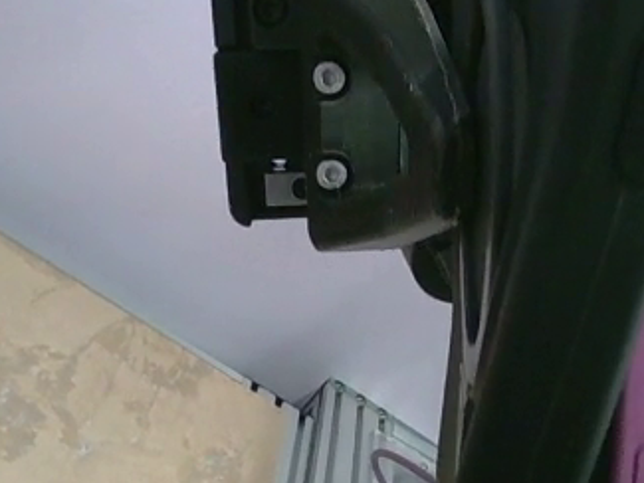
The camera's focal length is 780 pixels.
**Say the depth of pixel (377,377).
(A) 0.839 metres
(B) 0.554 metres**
A

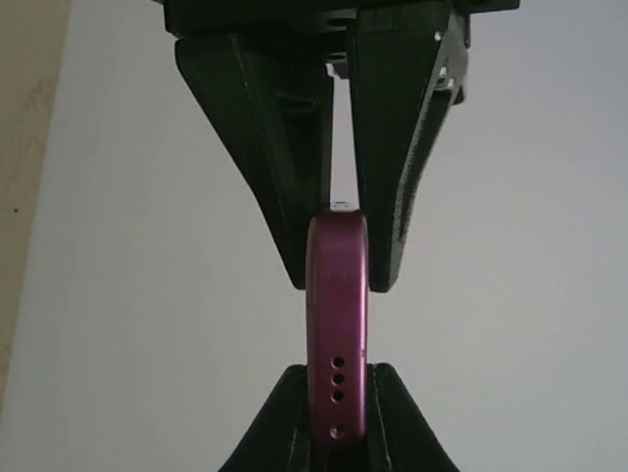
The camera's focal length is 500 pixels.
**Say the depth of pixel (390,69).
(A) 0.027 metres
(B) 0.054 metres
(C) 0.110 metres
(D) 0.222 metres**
C

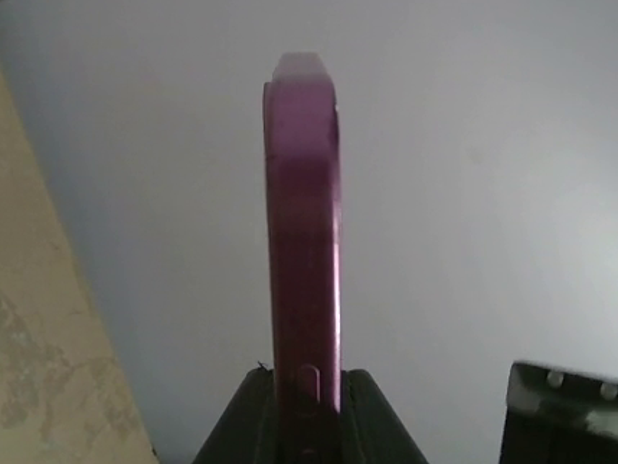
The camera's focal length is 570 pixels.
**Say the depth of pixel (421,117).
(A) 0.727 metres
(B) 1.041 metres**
A

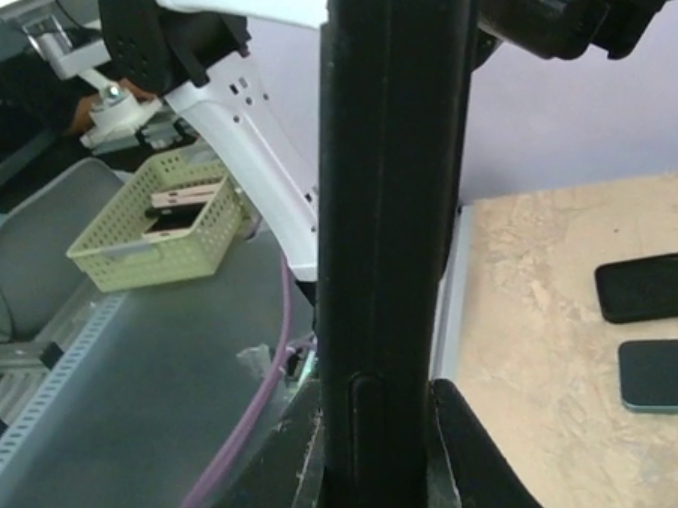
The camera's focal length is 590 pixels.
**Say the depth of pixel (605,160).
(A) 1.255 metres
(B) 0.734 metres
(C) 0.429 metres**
B

